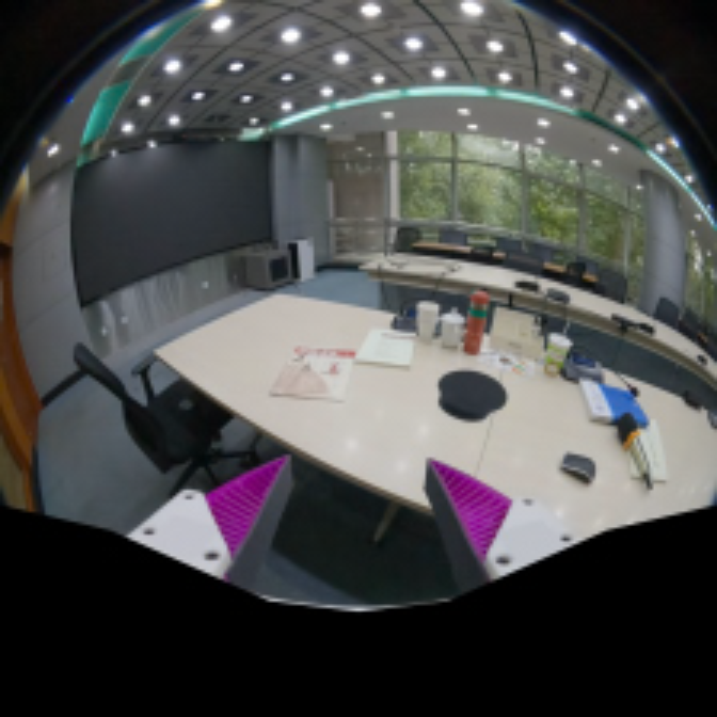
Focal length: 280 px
So how much further back is the spot at pixel x=401, y=219 than the spot at pixel x=280, y=142, then in mm?
=> 1368 mm
What's nearer the camera in this picture, the spot at pixel x=459, y=376 or the spot at pixel x=142, y=340?
=> the spot at pixel x=459, y=376
If I drew a straight line from the spot at pixel x=228, y=168 to the red bottle located at x=475, y=324, how long would it be in mm?
=> 4735 mm
